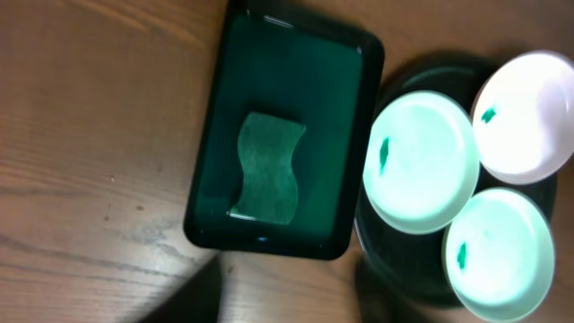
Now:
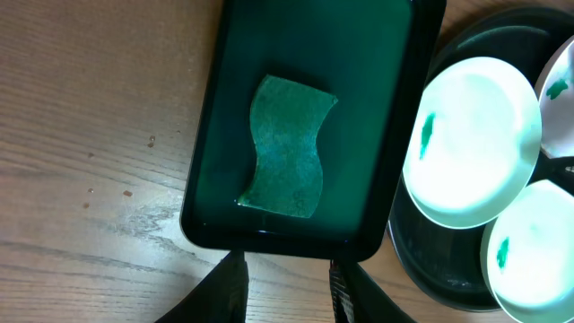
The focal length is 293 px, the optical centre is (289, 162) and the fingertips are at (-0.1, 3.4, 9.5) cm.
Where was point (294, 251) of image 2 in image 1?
[278, 252]
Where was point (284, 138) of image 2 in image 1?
[265, 160]
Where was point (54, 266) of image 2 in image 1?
[78, 271]
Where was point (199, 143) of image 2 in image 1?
[198, 166]
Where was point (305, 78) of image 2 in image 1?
[280, 113]
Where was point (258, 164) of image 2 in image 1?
[245, 181]
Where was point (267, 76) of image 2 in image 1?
[250, 112]
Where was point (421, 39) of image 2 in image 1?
[370, 80]
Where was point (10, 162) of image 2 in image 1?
[49, 184]
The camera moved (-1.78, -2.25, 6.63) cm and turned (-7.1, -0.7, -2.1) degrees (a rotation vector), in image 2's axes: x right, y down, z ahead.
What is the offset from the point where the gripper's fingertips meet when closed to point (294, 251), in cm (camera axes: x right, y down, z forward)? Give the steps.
In image 1: (278, 252)
Lens distortion: small
With the camera's turn undone = (278, 252) rotated by (7.1, 0.7, 2.1) degrees = (279, 213)
Disparity in y = 213 − 251 = -38 px
Pixels from centre = 213 − 162 = 51 px
Depth = (focal length × move down − pixels from centre × move ahead) ÷ disparity = (293 × (-2.25) − 51 × 6.63) ÷ (-38) = (-659.25 − 338.13) ÷ (-38) = -997.38 ÷ (-38) = 26.2 cm
Right of the camera ≈ 0.5 cm
Down from the camera ≈ 8.1 cm
From the fingertips = (right, down, depth) − fingertips = (0.5, 8.1, 26.2) − (-0.1, 3.4, 9.5) = (0.6, 4.7, 16.7) cm
Between the fingers? no
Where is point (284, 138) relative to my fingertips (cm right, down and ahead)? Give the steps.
In image 1: (265, 160)
Lens distortion: small
With the camera's turn undone = (265, 160) rotated by (7.1, 0.7, 2.1) degrees = (269, 123)
Disparity in x = 269 − 284 = -15 px
Pixels from centre = 269 − 289 = -20 px
Depth = (focal length × move right − pixels from centre × move ahead) ÷ disparity = (293 × (-1.78) − (-20) × 6.63) ÷ (-15) = (-521.54 − (-132.6)) ÷ (-15) = -388.94 ÷ (-15) = 25.9 cm
Right of the camera = (x − centre x) × depth ÷ focal length = (284 − 289) × 25.9 ÷ 293 = -0.4 cm
Down from the camera = (y − centre y) × depth ÷ focal length = (138 − 162) × 25.9 ÷ 293 = -2.1 cm
From the fingertips = (right, down, depth) − fingertips = (-0.4, -2.1, 25.9) − (-0.1, 3.4, 9.5) = (-0.3, -5.5, 16.4) cm
Between the fingers? no
